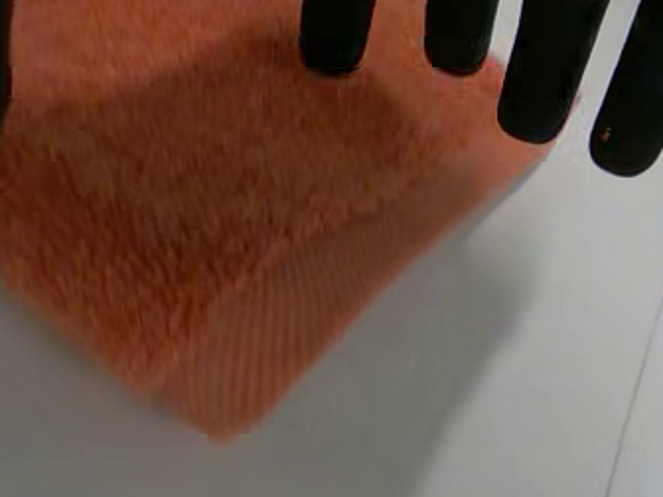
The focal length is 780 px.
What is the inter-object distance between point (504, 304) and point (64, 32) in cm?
12.1

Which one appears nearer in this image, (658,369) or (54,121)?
(54,121)

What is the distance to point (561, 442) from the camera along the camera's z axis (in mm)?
177

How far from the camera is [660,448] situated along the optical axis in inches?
7.65

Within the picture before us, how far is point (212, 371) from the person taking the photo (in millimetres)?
140

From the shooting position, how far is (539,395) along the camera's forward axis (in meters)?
0.183

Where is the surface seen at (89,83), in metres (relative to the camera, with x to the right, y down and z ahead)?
(-0.049, -0.033, 0.159)

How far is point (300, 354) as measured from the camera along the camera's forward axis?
0.499 ft

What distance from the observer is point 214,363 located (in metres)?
0.141

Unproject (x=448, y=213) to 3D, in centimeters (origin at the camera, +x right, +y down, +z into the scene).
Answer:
(3.1, -0.9, 20.6)

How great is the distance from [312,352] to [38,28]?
88mm

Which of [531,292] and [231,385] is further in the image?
[531,292]

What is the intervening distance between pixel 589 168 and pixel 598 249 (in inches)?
1.71

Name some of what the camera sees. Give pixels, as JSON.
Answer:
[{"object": "orange towel", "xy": [182, 219]}]

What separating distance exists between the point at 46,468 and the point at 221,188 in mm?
70

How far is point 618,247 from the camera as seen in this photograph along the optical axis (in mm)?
246

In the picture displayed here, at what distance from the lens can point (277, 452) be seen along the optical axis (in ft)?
0.451

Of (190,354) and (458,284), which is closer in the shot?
(190,354)
